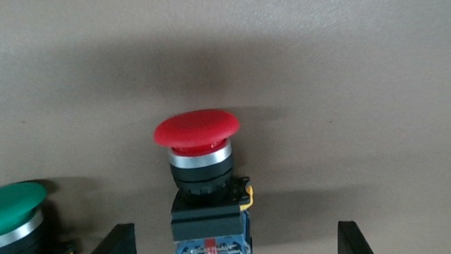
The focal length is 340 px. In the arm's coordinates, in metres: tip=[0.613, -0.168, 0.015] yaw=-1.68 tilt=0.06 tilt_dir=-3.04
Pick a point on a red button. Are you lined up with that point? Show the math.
Red button: pixel (195, 133)
Where the gripper would land: (236, 228)
Error right in the image ≈ -0.017 m
Error up in the image ≈ 0.047 m
Image right, in the arm's axes = (cos(yaw), sin(yaw)) = (cos(-1.68), sin(-1.68)) = (-0.109, -0.994)
Image up, in the arm's axes = (-sin(yaw), cos(yaw)) = (0.994, -0.109)
Move = error right · image right + error up · image up = -0.017 · (-0.109, -0.994) + 0.047 · (0.994, -0.109) = (0.049, 0.012) m
Target = tip + move = (0.613, -0.168) + (0.049, 0.012) = (0.662, -0.156) m
Length of the move = √(0.049² + 0.012²) = 0.050 m
Lined up (within 0.02 m)? 0.050 ≥ 0.02, so no
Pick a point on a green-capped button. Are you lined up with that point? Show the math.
Green-capped button: pixel (5, 208)
Where the gripper would land: (236, 228)
Error right in the image ≈ -0.112 m
Error up in the image ≈ 0.011 m
Image right, in the arm's axes = (cos(yaw), sin(yaw)) = (cos(-1.68), sin(-1.68)) = (-0.109, -0.994)
Image up, in the arm's axes = (-sin(yaw), cos(yaw)) = (0.994, -0.109)
Move = error right · image right + error up · image up = -0.112 · (-0.109, -0.994) + 0.011 · (0.994, -0.109) = (0.023, 0.110) m
Target = tip + move = (0.613, -0.168) + (0.023, 0.110) = (0.636, -0.058) m
Length of the move = √(0.023² + 0.110²) = 0.112 m
Lined up (within 0.02 m)? 0.112 ≥ 0.02, so no
